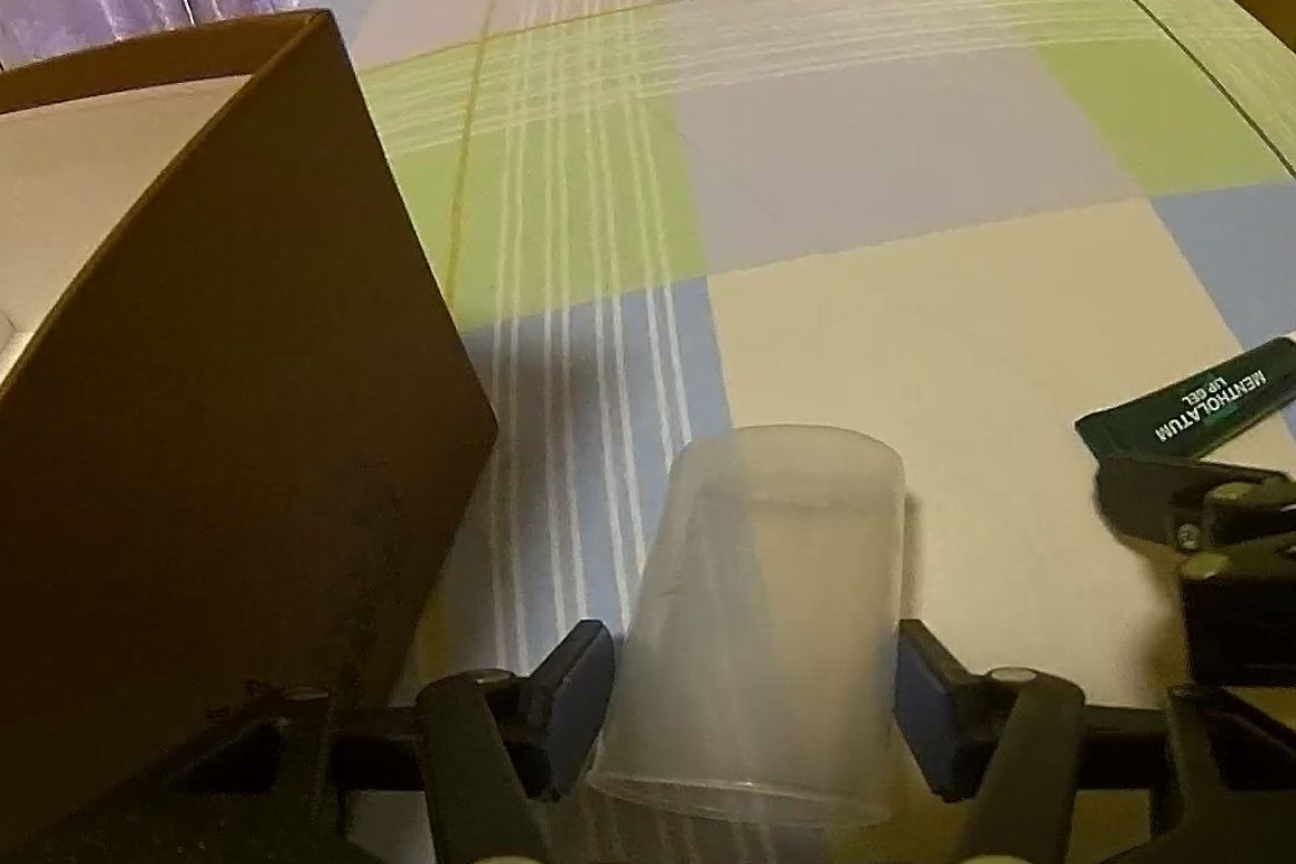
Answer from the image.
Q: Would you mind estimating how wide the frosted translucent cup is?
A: 4.5cm
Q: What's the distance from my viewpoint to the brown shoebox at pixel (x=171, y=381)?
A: 9.4cm
